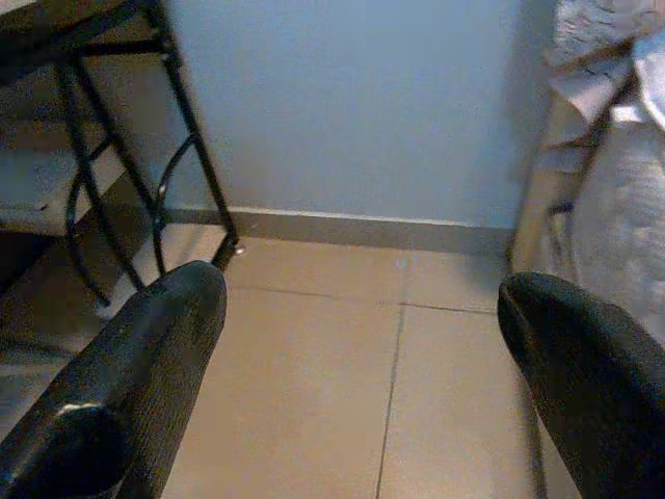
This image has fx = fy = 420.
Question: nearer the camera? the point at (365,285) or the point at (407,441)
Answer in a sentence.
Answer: Checking the point at (365,285) against the point at (407,441), the one with less depth is the point at (407,441).

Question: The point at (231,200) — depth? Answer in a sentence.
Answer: The camera sees the point at (231,200) at a depth of 1.089 metres.

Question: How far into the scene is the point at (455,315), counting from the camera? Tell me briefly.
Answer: The depth at the point at (455,315) is 0.882 metres.

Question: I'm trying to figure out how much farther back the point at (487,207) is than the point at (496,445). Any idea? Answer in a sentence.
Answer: Along the optical axis, the point at (487,207) is offset behind the point at (496,445) by 0.212 metres.

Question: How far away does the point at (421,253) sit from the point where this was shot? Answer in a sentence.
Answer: The image puts the point at (421,253) at a depth of 1.006 metres.

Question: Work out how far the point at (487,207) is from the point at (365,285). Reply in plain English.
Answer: Straight-line distance, the point at (487,207) to the point at (365,285): 0.320 metres.

